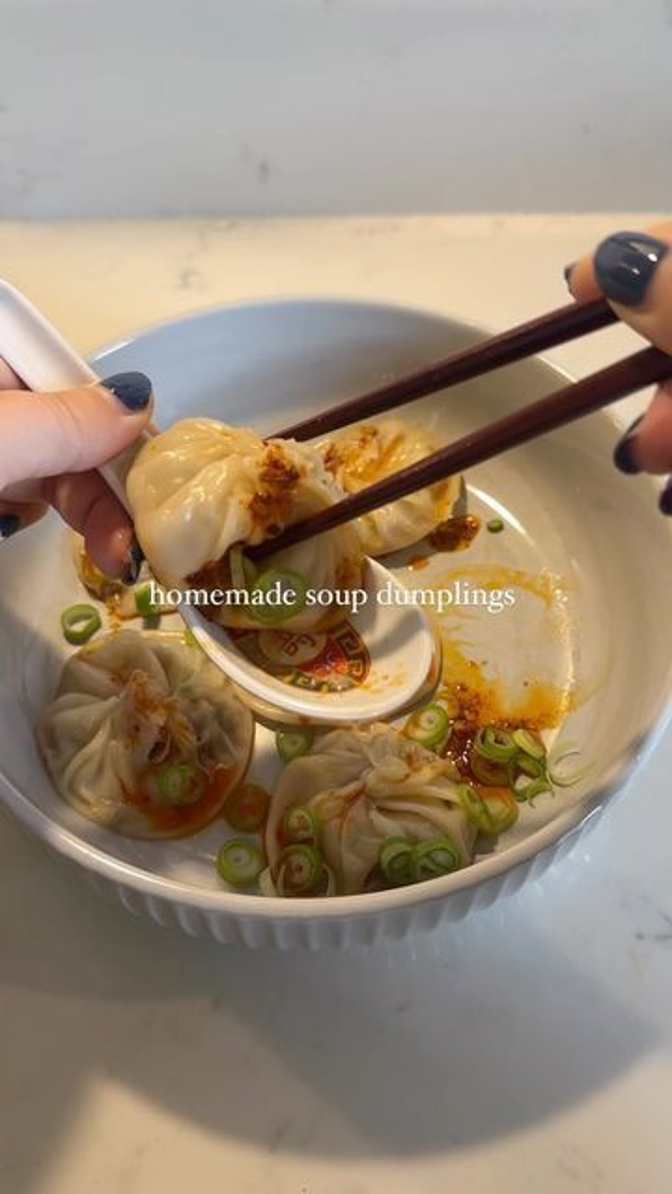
Let me know the length of the dumpling held by chopsticks at (236, 513). A rough figure will do.
65 mm.

Does the soup dumpling at (144, 735) measure less than 20 mm from side to side? Reply YES or NO.
NO.

Could you tell me whether the dumpling held by chopsticks at (236, 513) would fit into a gap 20 mm wide? Reply YES or NO.
NO.

